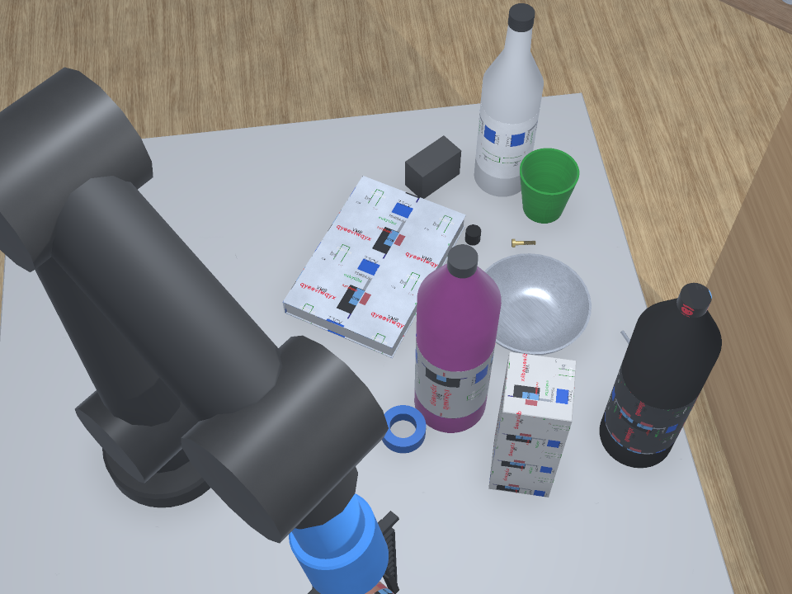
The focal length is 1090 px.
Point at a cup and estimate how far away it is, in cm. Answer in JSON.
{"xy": [548, 179], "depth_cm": 147.9}
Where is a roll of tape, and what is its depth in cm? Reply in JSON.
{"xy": [411, 417], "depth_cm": 130.4}
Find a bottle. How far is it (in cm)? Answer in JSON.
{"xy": [509, 109], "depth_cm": 134.8}
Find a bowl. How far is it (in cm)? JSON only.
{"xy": [539, 304], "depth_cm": 140.1}
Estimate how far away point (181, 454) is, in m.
1.227
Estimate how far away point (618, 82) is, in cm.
268.3
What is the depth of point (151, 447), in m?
1.147
